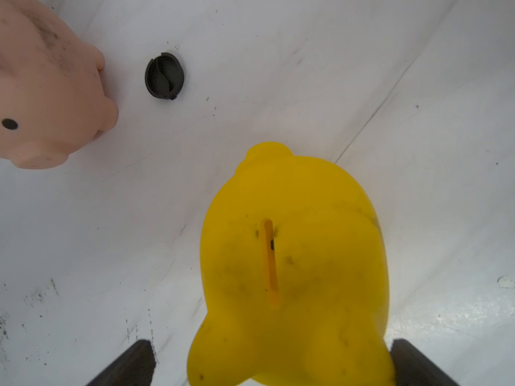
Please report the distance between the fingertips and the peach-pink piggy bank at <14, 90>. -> 21.0 centimeters, roughly.
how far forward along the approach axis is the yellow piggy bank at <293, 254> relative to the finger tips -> Still 1.4 centimeters.
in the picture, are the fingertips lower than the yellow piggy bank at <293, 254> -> Yes.
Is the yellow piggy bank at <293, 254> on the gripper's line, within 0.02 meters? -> no
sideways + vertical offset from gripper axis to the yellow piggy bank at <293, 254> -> The gripper should go 0.8 centimeters right and 3.4 centimeters up.
